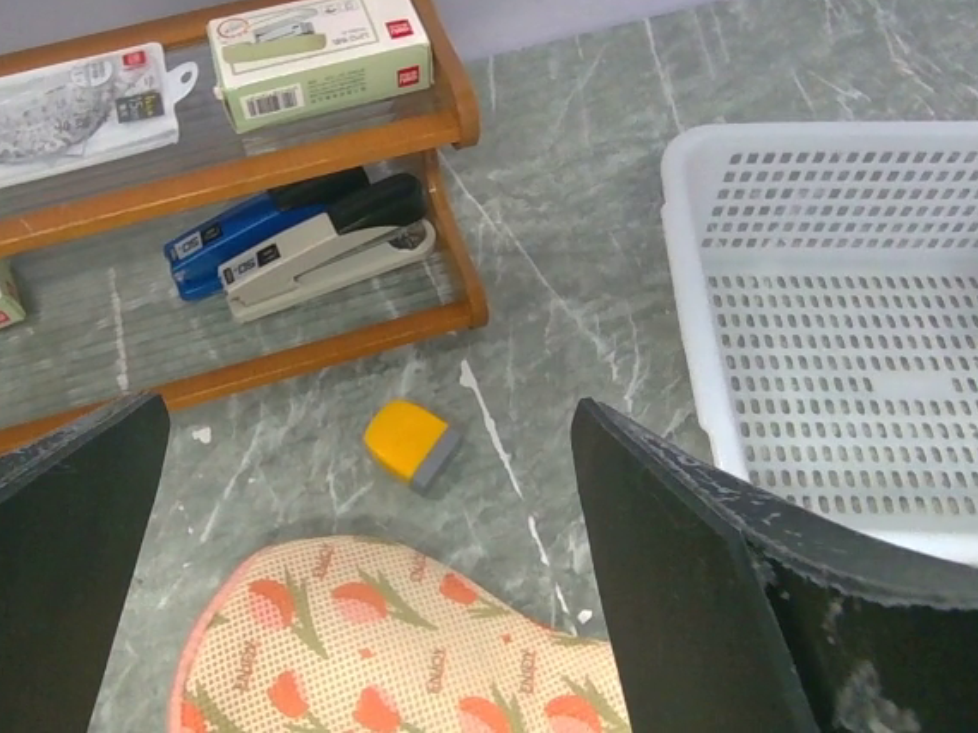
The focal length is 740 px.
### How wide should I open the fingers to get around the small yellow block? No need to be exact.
About 5 cm, judging by the image.

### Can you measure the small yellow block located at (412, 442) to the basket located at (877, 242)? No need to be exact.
Around 35 cm, point to point.

